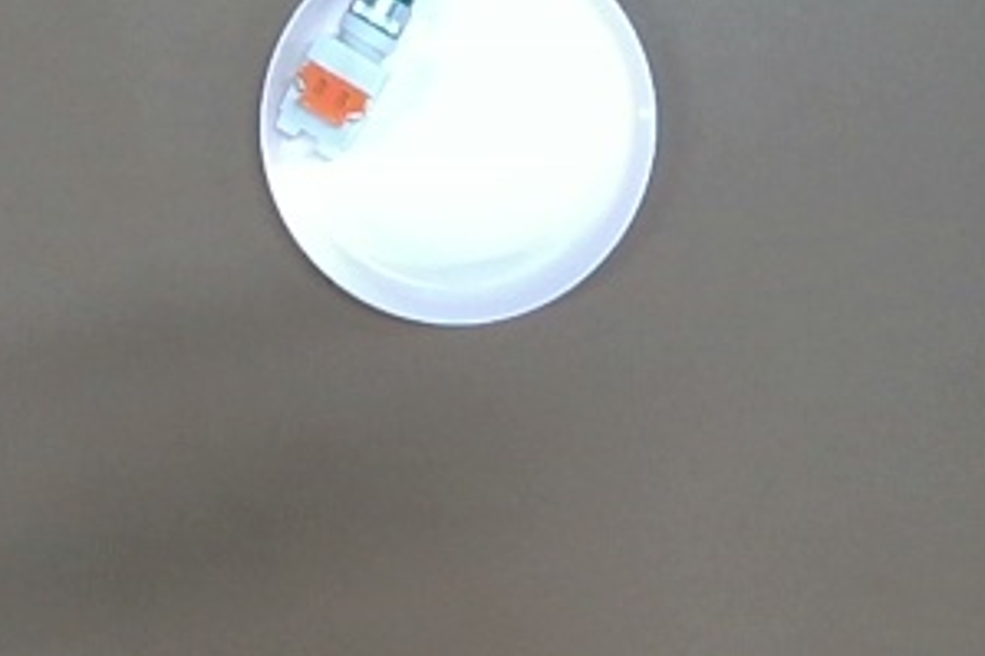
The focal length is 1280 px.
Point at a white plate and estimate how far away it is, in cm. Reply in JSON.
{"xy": [502, 196], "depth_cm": 61.5}
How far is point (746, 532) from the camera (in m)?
0.645
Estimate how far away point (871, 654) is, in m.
0.654
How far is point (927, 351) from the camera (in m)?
0.623
